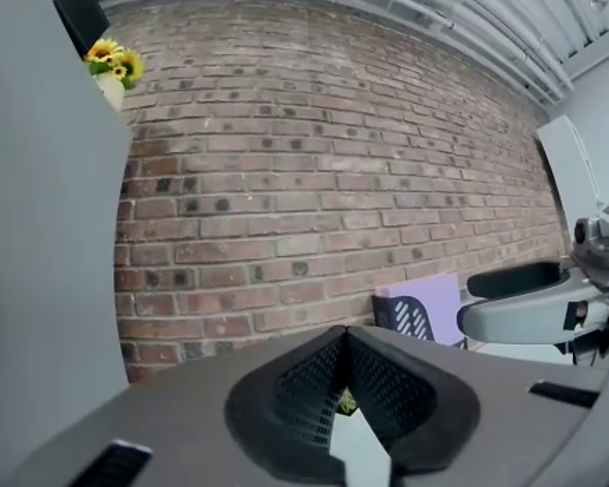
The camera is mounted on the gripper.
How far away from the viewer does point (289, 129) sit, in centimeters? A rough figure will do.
It's roughly 59 centimeters from the lens.
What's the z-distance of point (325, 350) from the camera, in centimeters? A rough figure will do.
I'd estimate 9 centimeters.
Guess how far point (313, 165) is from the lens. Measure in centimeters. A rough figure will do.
Approximately 58 centimeters.
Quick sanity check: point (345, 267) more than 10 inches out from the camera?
Yes
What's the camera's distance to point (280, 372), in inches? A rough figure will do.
3 inches.
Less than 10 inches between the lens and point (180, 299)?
No
